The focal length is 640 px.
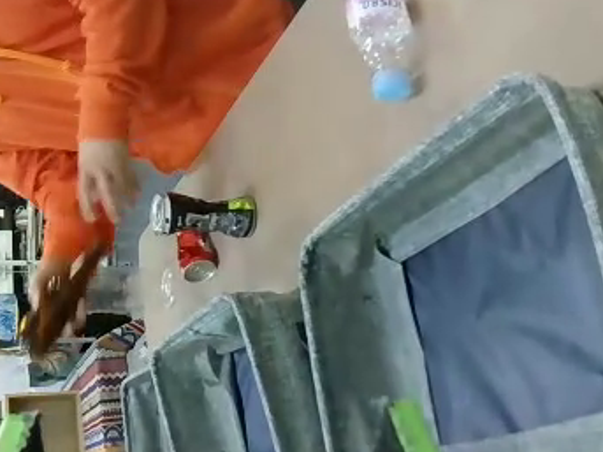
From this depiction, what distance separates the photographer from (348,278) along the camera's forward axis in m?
0.553

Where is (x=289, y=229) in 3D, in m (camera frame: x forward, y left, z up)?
(0.740, 0.014, -0.004)

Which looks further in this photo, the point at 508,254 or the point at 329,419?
the point at 329,419

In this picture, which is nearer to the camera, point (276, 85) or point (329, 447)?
point (329, 447)

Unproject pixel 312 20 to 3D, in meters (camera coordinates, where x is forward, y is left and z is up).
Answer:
(0.691, -0.017, 0.232)

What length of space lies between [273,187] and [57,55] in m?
0.430

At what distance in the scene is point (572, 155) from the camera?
30.0 centimetres

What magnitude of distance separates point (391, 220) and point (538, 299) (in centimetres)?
14.8

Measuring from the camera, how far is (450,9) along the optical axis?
0.493 meters

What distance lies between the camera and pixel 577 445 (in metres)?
0.364

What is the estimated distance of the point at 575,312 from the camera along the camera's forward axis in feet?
1.256

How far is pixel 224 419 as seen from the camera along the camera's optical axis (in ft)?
2.708

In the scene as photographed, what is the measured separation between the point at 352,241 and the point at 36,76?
64.4cm

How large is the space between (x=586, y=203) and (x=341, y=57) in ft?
1.300

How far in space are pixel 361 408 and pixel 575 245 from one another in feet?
0.744

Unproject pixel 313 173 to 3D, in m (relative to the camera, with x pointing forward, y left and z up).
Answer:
(0.690, -0.014, 0.058)

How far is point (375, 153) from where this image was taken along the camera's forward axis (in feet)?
1.945

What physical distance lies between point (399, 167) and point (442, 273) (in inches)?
4.54

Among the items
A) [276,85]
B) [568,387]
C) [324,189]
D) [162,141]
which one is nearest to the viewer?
[568,387]

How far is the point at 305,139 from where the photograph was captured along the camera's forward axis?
2.316 ft

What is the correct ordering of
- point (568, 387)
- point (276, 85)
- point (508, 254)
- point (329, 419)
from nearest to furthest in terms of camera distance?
point (568, 387) < point (508, 254) < point (329, 419) < point (276, 85)

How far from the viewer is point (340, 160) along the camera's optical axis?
0.646 m
